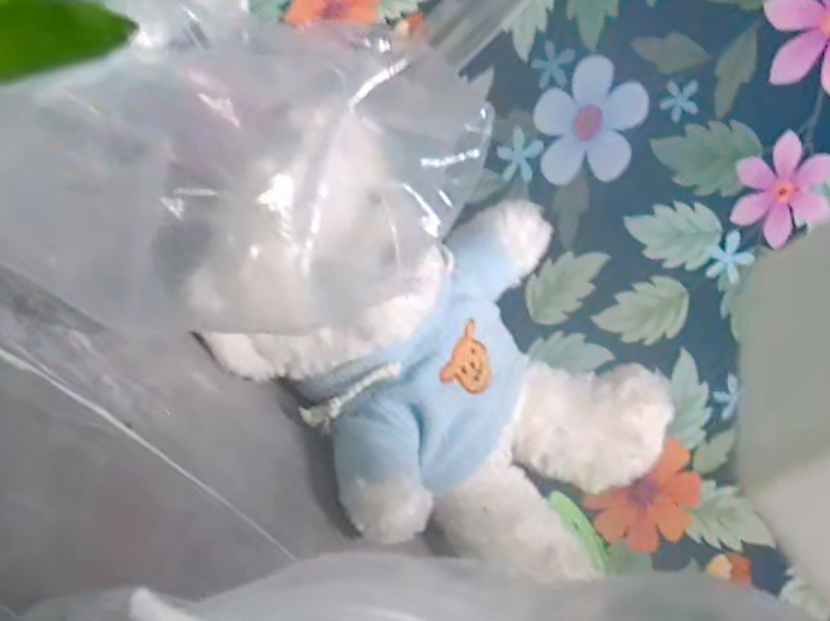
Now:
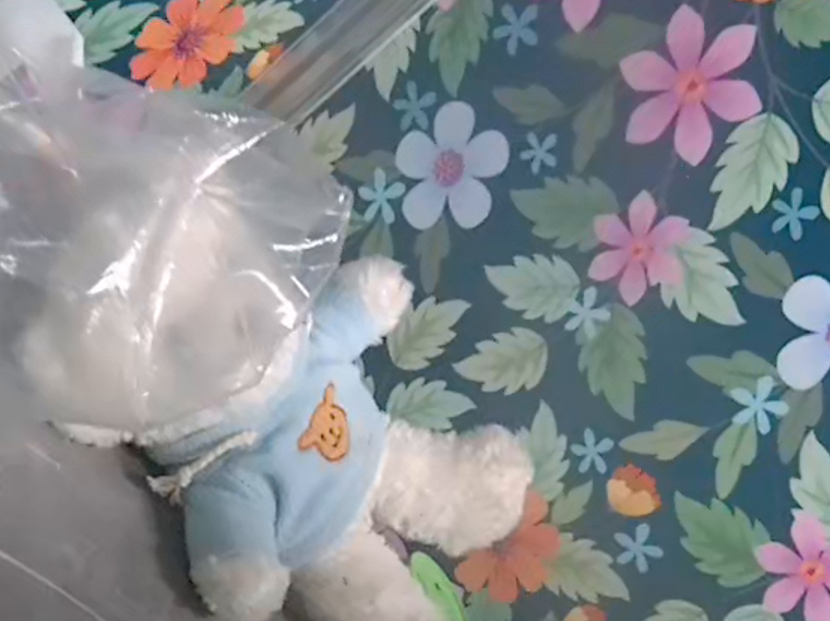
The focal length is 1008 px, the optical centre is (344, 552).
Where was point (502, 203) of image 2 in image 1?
[641, 154]
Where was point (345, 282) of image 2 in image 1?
[484, 223]
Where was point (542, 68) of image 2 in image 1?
[682, 16]
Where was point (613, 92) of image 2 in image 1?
[756, 34]
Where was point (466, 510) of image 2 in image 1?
[604, 447]
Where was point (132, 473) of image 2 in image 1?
[285, 406]
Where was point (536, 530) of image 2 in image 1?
[677, 478]
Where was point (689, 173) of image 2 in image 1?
out of view
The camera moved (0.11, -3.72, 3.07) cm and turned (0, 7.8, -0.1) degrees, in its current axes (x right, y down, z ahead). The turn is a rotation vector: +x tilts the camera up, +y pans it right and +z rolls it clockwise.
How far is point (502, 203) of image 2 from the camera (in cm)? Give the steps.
Same point in image 1: (641, 154)
Lens distortion: small, but non-square pixels can throw off triangulation
Depth ~ 75.1 cm
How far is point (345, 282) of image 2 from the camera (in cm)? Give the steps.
Same point in image 1: (484, 223)
Lens distortion: small, but non-square pixels can throw off triangulation
Depth ~ 55.5 cm
